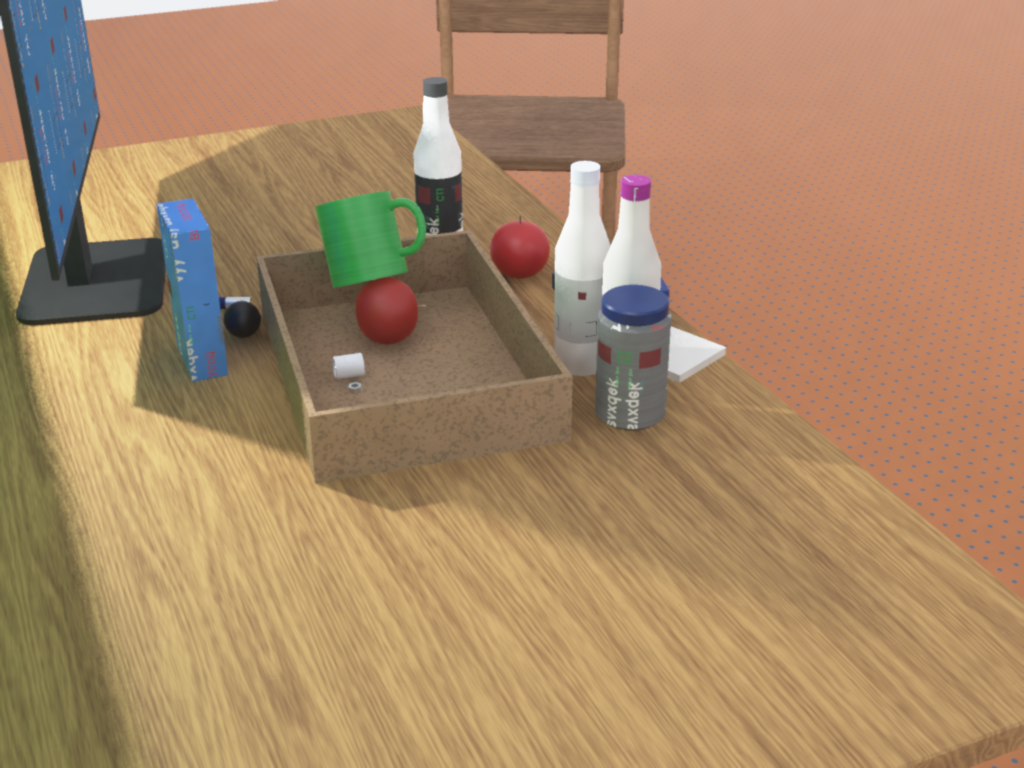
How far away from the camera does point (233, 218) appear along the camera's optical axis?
1848mm

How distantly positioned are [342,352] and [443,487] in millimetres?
295

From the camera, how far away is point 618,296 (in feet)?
4.333

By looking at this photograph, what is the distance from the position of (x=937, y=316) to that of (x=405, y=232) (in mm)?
1737

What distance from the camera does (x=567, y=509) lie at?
1.238 meters

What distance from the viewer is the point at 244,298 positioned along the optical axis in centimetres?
159.6

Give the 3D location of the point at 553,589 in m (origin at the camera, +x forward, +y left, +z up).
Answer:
(1.135, -0.035, -0.176)

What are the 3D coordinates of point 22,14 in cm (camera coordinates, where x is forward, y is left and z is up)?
(131.0, 48.3, 36.4)

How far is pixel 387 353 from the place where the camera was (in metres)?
1.498

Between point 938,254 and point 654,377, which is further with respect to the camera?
point 938,254

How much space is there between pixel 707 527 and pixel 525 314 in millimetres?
336

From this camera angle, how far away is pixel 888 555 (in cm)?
117.5

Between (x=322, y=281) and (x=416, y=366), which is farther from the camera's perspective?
(x=322, y=281)

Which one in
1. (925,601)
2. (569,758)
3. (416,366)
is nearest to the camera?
(569,758)

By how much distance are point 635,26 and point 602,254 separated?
4.197m

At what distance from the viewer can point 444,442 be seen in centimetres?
129.7

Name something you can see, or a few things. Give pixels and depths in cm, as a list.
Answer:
- mug [366, 237]: 147.3 cm
- ball [242, 319]: 151.2 cm

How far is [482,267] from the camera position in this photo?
1.559 meters
